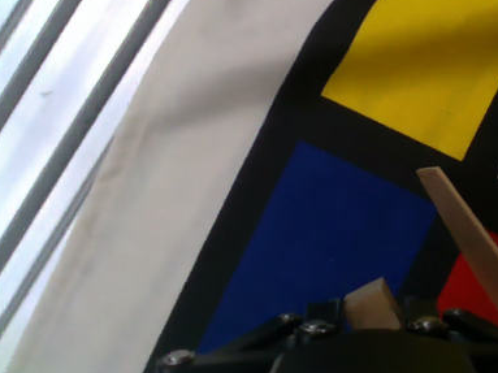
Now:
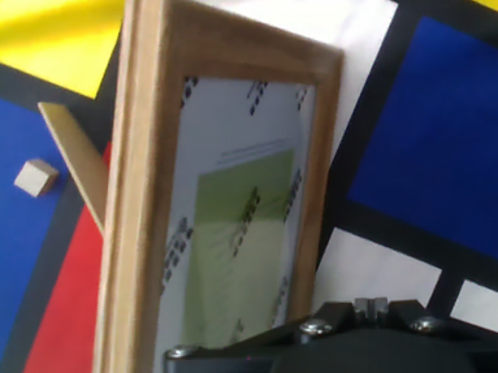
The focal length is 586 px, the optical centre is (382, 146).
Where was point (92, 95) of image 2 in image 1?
[459, 156]
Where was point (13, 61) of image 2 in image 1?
[358, 101]
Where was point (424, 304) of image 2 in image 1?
out of view
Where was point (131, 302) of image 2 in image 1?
out of view
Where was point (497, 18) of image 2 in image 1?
out of view
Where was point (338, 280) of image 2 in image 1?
out of view
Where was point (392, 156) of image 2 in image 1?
out of view
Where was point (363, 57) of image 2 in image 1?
out of view
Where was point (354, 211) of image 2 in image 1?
out of view
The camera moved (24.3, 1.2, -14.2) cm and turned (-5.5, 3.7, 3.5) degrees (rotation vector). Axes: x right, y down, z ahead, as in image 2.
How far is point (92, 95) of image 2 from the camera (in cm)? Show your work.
Match in image 1: (459, 156)
Lens distortion: small
With the camera's turn undone = (459, 156) rotated by (5.5, -3.7, -3.5) degrees = (420, 96)
Parallax in x = 420 - 92 = 328 px
Pixels from centre = 420 - 382 = 38 px
Depth = (focal length * move right - pixels from centre * move ahead) / parallax = (586 * 24.3 - 38 * (-14.2)) / 328 = (14239.8 - (-539.6)) / 328 = 14779.4 / 328 = 45.1 cm
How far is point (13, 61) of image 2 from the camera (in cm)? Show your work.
Match in image 1: (358, 101)
Lens distortion: small
With the camera's turn undone = (358, 101) rotated by (5.5, -3.7, -3.5) degrees = (315, 46)
Parallax in x = 315 - 13 = 302 px
Pixels from centre = 315 - 382 = -67 px
Depth = (focal length * move right - pixels from centre * move ahead) / parallax = (586 * 24.3 - (-67) * (-14.2)) / 302 = (14239.8 - 951.4) / 302 = 13288.4 / 302 = 44.0 cm
